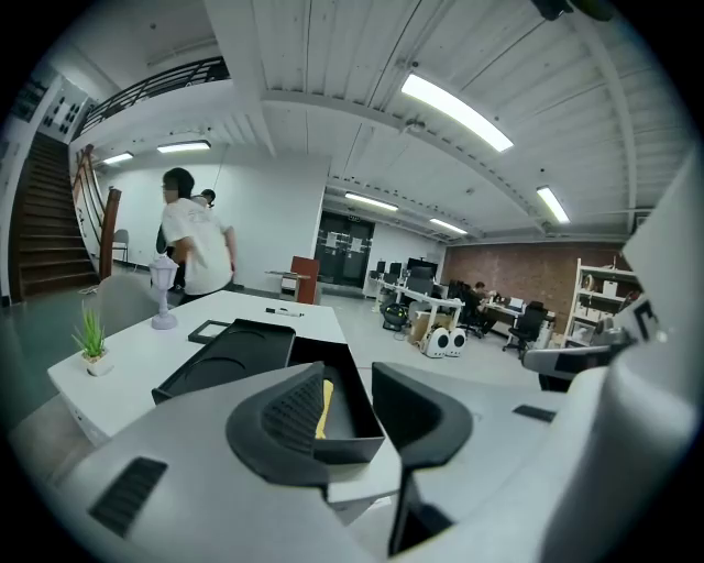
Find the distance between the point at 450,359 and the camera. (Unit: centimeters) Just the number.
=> 212.0
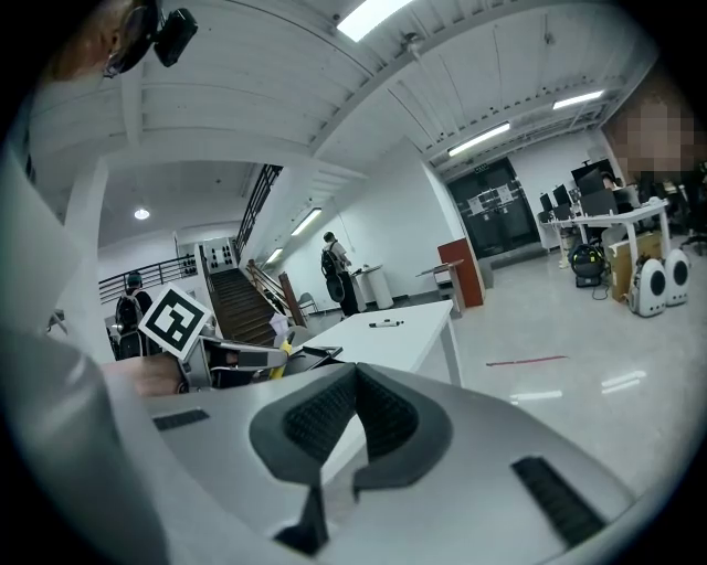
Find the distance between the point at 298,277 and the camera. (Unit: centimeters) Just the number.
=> 546.1
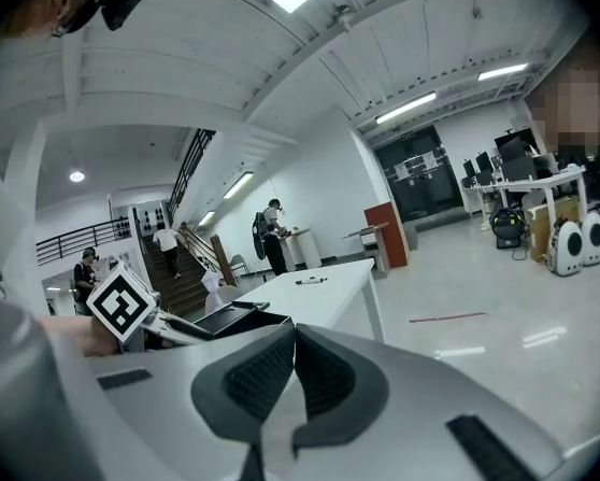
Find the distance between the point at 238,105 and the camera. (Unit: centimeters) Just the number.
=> 185.4
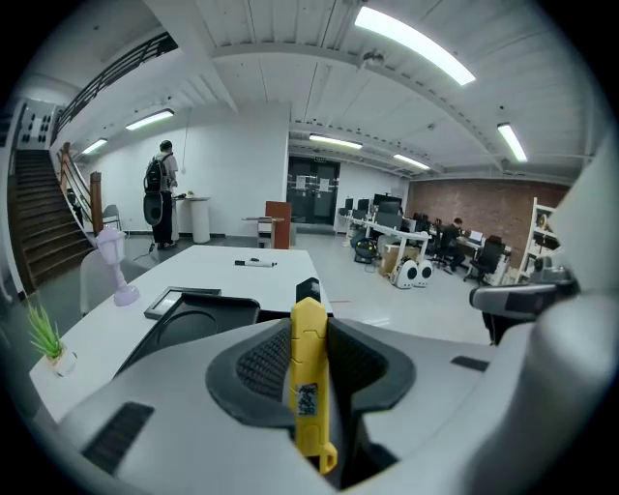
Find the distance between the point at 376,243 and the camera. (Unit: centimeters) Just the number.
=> 320.2
